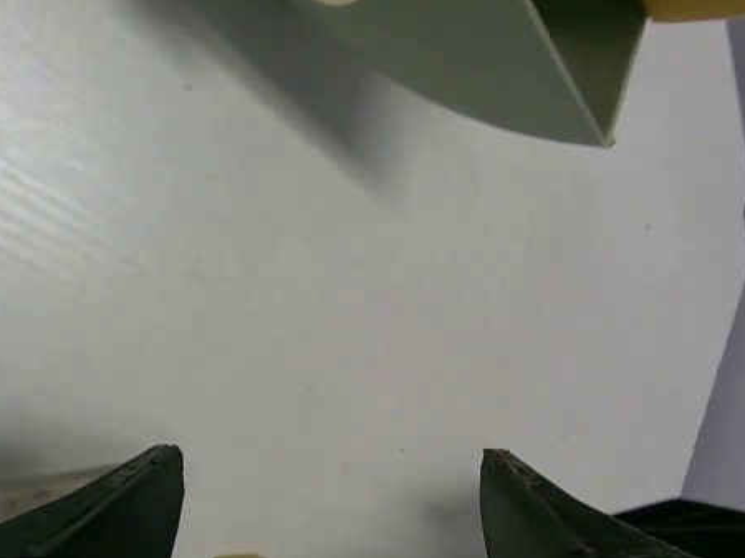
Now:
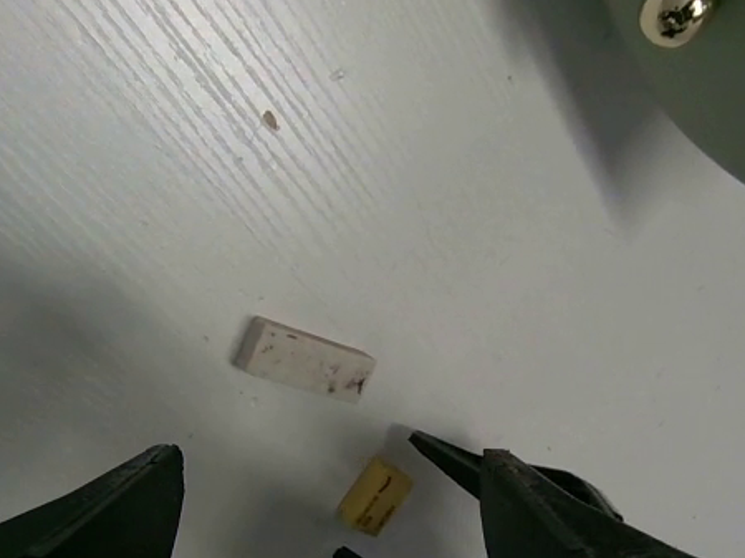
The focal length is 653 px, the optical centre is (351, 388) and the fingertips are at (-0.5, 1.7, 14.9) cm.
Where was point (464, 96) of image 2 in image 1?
[140, 126]
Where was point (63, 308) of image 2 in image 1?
out of view
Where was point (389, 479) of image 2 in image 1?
out of view
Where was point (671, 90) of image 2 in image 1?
[370, 45]
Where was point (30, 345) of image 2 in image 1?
out of view
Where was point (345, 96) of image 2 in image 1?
out of view
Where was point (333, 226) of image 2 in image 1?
[35, 337]
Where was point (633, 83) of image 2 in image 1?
[336, 49]
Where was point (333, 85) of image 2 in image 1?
out of view
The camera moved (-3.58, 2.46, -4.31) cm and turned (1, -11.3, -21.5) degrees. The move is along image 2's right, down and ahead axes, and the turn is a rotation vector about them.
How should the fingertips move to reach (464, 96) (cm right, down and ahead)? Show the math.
In image 1: (140, 126)
Lens distortion: small
Without the rotation = (140, 126) rotated by (-1, 11.3, 21.5) degrees = (376, 112)
Shift in x = 376 - 464 = -88 px
Pixels from centre = 376 - 351 = 25 px
Depth = (focal length × move right - pixels from centre × move ahead) / shift = (653 × (-3.58) - 25 × (-4.31)) / (-88) = (-2337.74 - (-107.75)) / (-88) = -2229.99 / (-88) = 25.3 cm
Right of the camera = (x - centre x) × depth / focal length = (464 - 351) × 25.3 / 653 = 4.4 cm
Down from the camera = (y - centre y) × depth / focal length = (96 - 388) × 25.3 / 653 = -11.3 cm
From the fingertips = (right, down, depth) - fingertips = (4.4, -11.3, 25.3) - (-0.5, 1.7, 14.9) = (4.9, -13.0, 10.4) cm
Would closing now pinch that exact spot? no
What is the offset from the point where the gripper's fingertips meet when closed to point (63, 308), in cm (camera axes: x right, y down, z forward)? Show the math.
In image 1: out of view, so can't triangulate
Estimated depth ≈ 21.1 cm
Right of the camera = (x - centre x) × depth / focal length = (63 - 351) × 21.1 / 653 = -9.3 cm
Down from the camera = (y - centre y) × depth / focal length = (308 - 388) × 21.1 / 653 = -2.6 cm
From the fingertips = (right, down, depth) - fingertips = (-9.3, -2.6, 21.1) - (-0.5, 1.7, 14.9) = (-8.8, -4.3, 6.2) cm
Would closing now pinch that exact spot? no
